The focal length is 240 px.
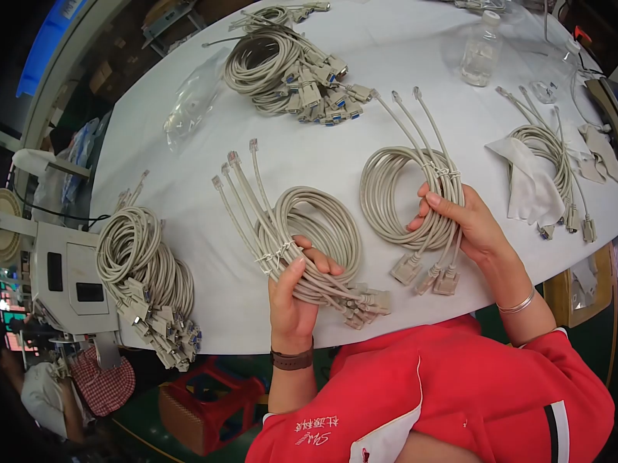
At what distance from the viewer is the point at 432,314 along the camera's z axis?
1.027 ft

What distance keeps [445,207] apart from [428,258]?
10.3 centimetres

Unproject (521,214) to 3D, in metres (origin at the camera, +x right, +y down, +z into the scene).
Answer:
(0.343, -0.027, 0.272)

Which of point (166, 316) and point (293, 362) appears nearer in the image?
point (293, 362)

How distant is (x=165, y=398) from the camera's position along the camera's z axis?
2.362ft

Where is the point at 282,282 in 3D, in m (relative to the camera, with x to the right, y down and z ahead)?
(-0.029, 0.054, 0.249)

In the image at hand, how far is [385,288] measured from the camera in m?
0.337

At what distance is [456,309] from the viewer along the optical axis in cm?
29.9

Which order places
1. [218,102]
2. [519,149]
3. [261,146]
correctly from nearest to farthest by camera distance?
[519,149] → [261,146] → [218,102]

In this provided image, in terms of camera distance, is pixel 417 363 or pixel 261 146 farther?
pixel 261 146

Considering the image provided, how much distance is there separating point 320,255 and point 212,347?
1.114ft

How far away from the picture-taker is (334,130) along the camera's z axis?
403 millimetres

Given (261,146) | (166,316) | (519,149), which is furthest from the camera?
(261,146)

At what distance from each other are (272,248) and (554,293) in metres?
1.219

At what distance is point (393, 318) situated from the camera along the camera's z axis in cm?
33.3

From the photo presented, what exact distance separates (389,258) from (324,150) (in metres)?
0.218

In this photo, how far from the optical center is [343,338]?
34.5 cm

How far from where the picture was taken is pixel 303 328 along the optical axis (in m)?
0.287

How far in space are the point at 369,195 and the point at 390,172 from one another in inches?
1.86

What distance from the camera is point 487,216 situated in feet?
0.726

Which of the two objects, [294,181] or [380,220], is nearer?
[380,220]

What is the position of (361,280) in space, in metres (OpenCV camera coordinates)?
(0.078, 0.074, 0.347)

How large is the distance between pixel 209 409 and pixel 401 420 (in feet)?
3.378
